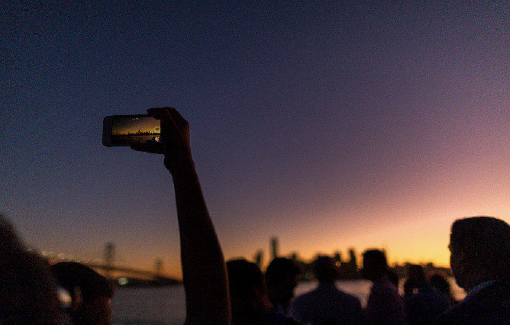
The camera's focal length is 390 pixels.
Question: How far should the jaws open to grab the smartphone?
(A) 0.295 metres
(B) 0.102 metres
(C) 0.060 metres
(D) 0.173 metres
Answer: C

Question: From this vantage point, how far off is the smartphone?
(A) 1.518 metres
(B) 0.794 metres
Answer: B

